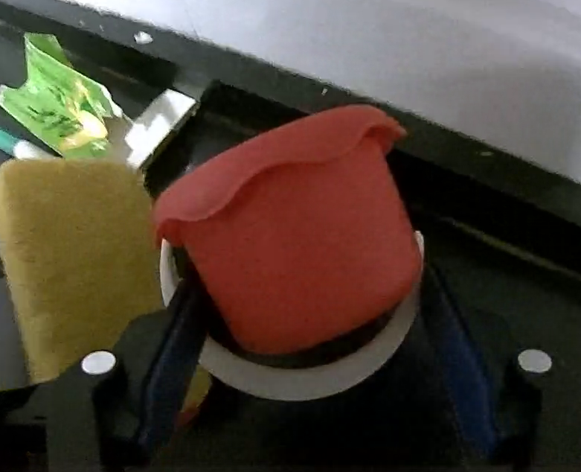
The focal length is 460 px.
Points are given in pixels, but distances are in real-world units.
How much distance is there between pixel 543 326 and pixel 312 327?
0.428ft

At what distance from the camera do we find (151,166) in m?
0.238

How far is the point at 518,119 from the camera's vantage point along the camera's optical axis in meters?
0.152

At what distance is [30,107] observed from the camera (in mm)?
247

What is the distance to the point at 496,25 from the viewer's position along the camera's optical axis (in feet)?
0.394

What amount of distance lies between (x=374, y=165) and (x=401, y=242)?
0.020m

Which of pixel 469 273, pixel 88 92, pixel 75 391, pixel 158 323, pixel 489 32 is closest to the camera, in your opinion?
pixel 75 391

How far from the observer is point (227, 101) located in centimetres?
22.5

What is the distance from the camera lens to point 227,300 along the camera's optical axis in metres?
0.103

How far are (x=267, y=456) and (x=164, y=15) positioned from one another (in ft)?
0.728

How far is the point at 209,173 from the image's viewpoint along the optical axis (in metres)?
0.102

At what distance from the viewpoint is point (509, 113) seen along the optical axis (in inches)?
5.98

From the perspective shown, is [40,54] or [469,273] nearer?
[469,273]

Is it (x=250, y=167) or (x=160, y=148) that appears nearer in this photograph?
(x=250, y=167)

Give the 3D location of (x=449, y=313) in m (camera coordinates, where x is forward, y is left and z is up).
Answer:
(0.094, -0.034, -0.018)

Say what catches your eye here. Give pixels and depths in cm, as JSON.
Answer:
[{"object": "small red bucket", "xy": [301, 225], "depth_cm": 9.9}]

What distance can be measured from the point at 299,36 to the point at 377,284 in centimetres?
12.3

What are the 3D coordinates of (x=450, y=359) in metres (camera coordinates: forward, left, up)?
(0.093, -0.034, -0.028)
